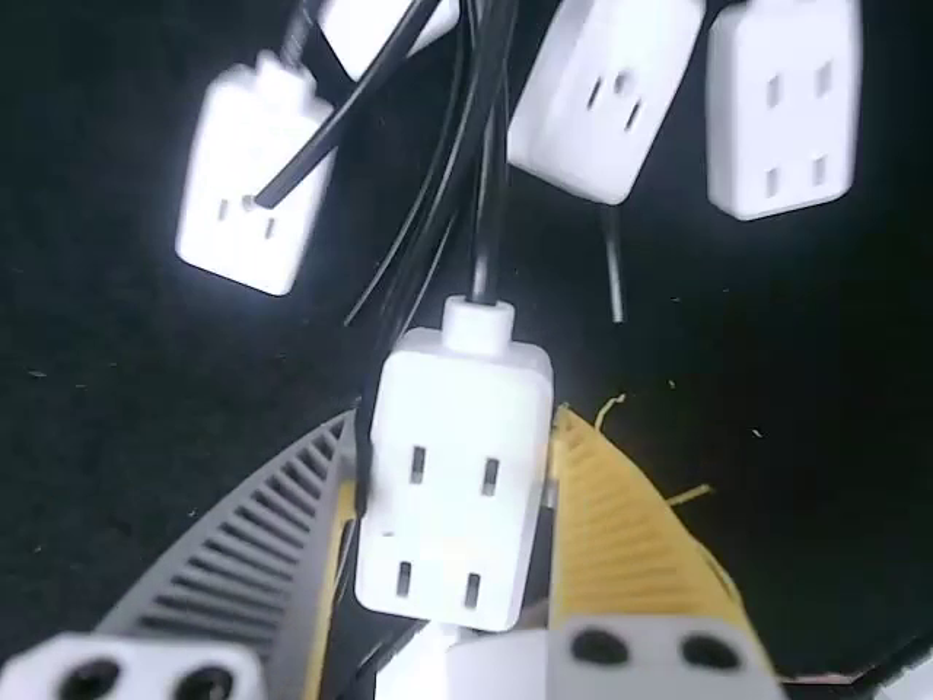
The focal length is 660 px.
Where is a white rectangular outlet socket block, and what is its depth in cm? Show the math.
Position in the image: (610, 64)
Edge pixels: (539, 56), (668, 109)
Size in the image = sqrt((668 - 539)^2 + (109 - 56)^2) = 139 px
Real size ≈ 3.3 cm
Distance = focal length * real size / size in the image = 660 * 3.3 / 139 = 15.7 cm
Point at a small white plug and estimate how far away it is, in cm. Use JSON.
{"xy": [357, 28], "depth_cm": 14.9}
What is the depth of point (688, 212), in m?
0.189
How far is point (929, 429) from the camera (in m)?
0.223
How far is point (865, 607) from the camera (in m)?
0.258
